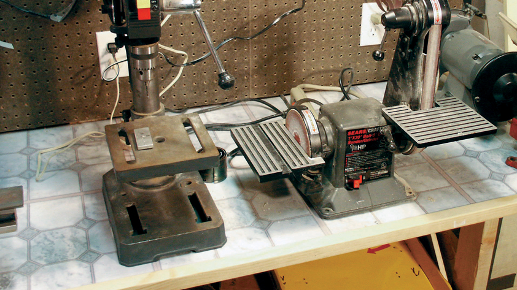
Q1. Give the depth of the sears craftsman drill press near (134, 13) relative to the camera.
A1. 4.3 feet.

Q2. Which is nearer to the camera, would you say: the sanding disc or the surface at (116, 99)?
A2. The sanding disc.

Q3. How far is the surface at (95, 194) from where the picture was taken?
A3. 4.8 feet.

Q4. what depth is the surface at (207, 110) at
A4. 5.7 feet.

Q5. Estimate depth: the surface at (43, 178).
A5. 4.9 feet.

